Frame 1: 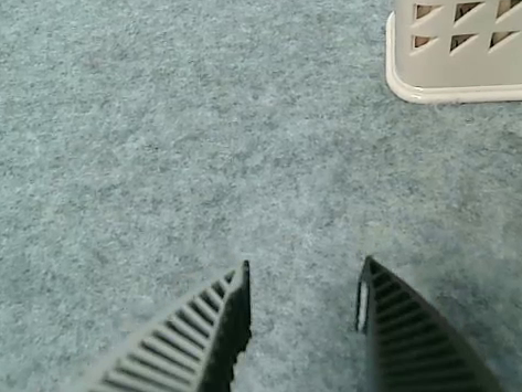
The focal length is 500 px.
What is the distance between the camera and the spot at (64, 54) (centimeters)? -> 28.4 centimeters
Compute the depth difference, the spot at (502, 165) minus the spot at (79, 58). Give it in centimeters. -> -8.0 centimeters
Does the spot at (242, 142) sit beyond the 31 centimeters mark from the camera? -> No
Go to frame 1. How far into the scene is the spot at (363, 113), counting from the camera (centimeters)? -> 21.8 centimeters
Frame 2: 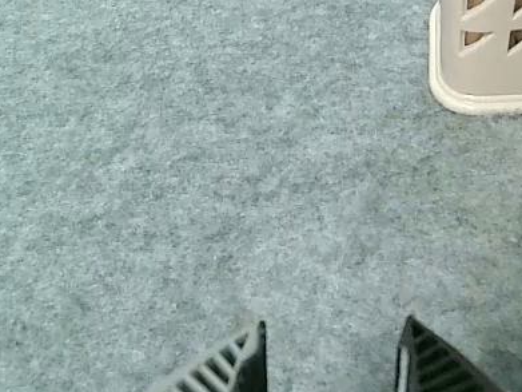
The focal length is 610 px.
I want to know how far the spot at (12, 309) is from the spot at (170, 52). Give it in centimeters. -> 11.4 centimeters
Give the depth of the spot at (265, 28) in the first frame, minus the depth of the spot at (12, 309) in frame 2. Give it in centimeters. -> 6.4 centimeters
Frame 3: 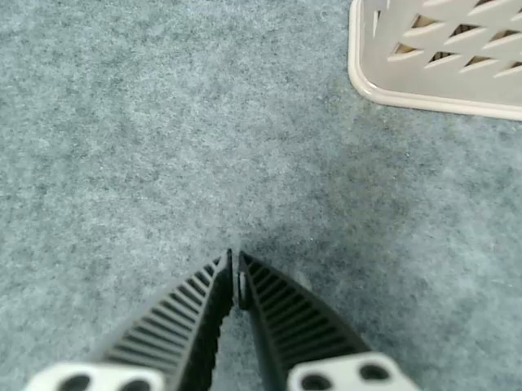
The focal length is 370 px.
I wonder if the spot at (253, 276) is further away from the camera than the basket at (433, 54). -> No
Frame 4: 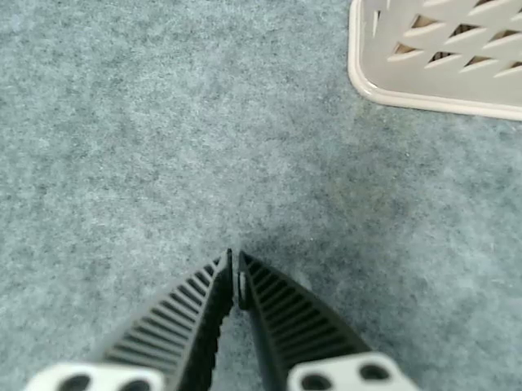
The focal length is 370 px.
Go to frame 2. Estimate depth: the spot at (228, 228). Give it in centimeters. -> 20.5 centimeters
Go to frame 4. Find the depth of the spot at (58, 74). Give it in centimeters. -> 15.9 centimeters
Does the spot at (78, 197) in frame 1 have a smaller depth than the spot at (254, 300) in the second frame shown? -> No
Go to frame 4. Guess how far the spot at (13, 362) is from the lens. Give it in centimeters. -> 14.0 centimeters
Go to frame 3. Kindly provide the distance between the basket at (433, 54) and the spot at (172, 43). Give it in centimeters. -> 11.2 centimeters
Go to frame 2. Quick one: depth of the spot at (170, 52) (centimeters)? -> 24.9 centimeters
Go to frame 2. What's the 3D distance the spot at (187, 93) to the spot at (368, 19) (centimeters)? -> 7.6 centimeters
